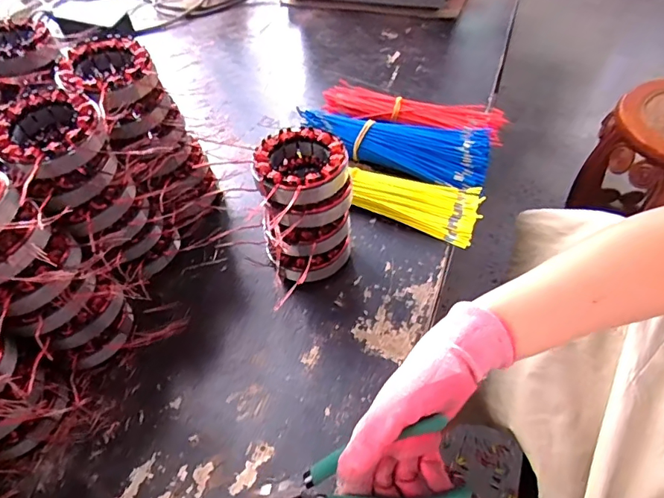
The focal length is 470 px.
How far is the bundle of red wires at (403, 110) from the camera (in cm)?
65.3
